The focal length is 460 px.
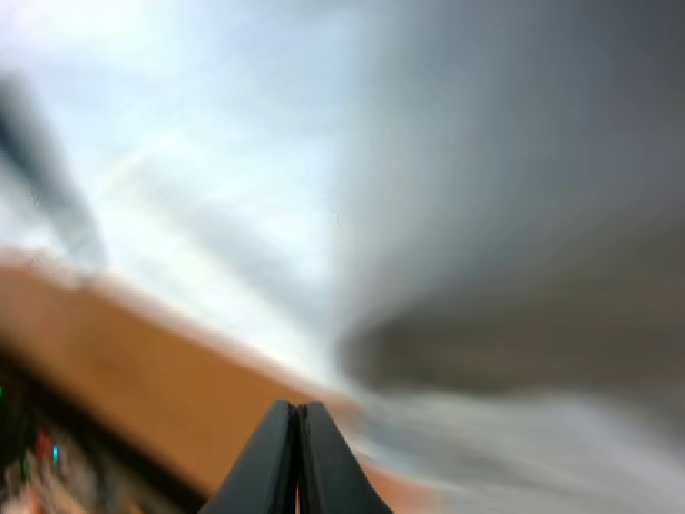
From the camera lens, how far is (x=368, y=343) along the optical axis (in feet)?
0.38

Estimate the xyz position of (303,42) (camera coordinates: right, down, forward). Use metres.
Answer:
(-0.007, -0.038, 0.080)

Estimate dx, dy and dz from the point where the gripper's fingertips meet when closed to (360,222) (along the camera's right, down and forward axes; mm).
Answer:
(13, -42, 2)

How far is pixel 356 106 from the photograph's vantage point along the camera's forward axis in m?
0.08

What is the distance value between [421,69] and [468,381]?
0.07 meters

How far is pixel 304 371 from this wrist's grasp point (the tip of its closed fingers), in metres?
0.05

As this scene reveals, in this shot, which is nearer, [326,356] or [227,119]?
[227,119]

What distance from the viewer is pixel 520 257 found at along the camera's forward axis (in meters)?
0.08

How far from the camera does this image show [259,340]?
0.478ft

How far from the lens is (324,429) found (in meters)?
0.08

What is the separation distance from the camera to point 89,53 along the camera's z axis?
11.2 cm

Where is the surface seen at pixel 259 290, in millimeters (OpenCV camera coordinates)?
(-24, 9, 129)

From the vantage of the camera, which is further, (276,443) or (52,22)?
(52,22)

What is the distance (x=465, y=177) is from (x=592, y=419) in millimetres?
53

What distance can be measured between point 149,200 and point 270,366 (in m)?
0.07

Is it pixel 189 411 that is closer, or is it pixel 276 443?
pixel 276 443

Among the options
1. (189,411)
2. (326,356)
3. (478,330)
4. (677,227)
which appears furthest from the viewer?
(189,411)

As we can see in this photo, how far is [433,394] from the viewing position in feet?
0.37

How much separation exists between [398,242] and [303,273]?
3.0cm

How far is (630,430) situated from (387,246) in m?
0.06

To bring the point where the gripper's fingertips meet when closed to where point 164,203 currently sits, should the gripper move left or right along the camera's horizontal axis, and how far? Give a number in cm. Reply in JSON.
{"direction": "left", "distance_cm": 4.2}

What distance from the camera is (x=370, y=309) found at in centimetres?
10.9

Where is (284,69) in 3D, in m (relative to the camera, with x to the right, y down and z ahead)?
(-0.011, -0.035, 0.085)

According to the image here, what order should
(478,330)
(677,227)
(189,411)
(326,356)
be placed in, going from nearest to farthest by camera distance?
(677,227), (478,330), (326,356), (189,411)

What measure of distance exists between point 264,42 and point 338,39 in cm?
1.6

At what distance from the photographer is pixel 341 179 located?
93 millimetres

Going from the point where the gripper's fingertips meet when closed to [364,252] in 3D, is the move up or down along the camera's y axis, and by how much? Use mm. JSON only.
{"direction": "up", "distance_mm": 36}
